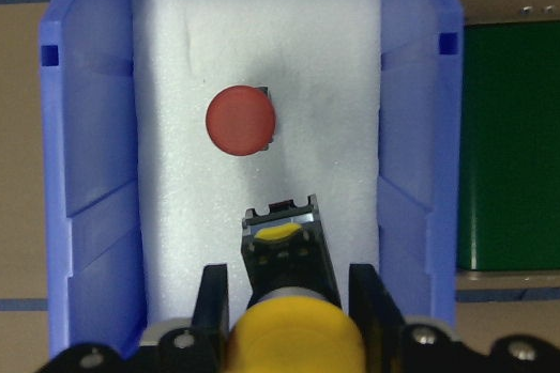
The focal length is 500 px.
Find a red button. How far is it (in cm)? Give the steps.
Location: (240, 115)
Edge pixels: (240, 86), (240, 155)
Span in pixels = 155 - 86 = 69 px
Actual span ~ 3.8 cm
Distance = focal length * actual span / span in pixels = 500 * 3.8 / 69 = 27.5 cm
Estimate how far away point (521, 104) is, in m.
0.298
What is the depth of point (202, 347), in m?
0.110
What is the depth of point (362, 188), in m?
0.344
